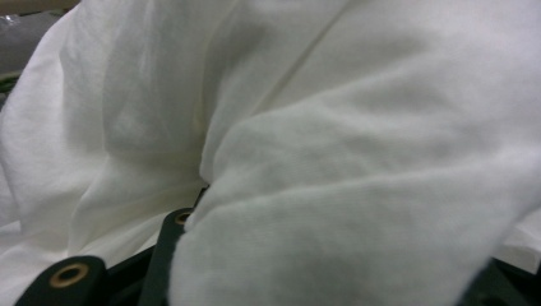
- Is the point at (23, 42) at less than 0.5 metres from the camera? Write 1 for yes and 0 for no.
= 0
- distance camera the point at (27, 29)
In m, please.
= 1.42
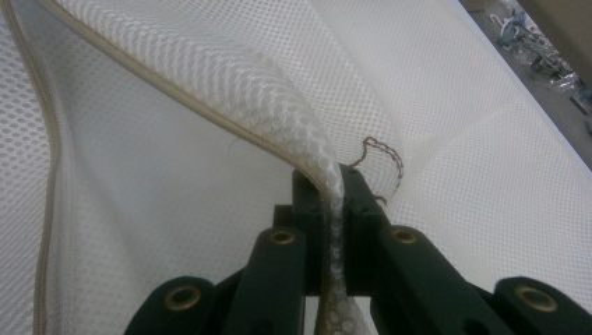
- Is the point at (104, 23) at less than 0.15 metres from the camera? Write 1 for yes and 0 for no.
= 1
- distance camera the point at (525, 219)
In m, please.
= 0.25
